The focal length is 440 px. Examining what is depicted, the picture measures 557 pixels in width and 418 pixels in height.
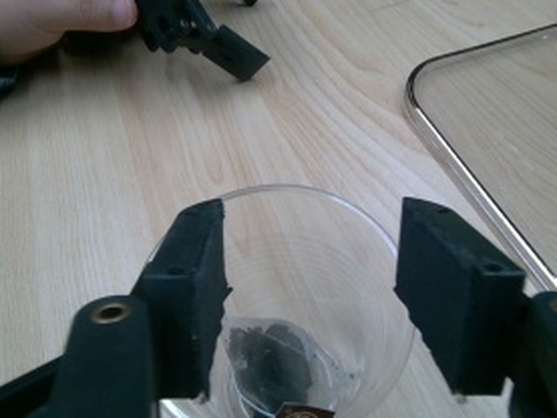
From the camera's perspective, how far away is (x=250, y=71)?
283mm

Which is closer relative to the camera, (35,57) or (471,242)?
(471,242)

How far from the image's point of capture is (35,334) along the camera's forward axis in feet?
0.668

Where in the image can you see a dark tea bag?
(272, 360)

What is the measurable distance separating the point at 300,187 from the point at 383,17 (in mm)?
181

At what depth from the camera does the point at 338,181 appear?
24.7 cm

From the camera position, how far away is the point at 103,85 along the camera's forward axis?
304 millimetres

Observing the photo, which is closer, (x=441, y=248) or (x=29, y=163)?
(x=441, y=248)

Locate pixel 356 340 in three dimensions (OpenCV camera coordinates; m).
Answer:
(0.035, 0.059, 0.196)

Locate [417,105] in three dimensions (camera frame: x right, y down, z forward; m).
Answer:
(0.086, -0.065, 0.271)

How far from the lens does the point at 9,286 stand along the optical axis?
21.9 centimetres

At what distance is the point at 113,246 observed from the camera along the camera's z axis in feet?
0.753

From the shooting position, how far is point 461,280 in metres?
0.074

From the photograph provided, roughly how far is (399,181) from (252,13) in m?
0.196

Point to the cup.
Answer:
(292, 210)

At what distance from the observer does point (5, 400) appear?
2.47 inches

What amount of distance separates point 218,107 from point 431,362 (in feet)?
0.640

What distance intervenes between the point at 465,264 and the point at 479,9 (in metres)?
0.334
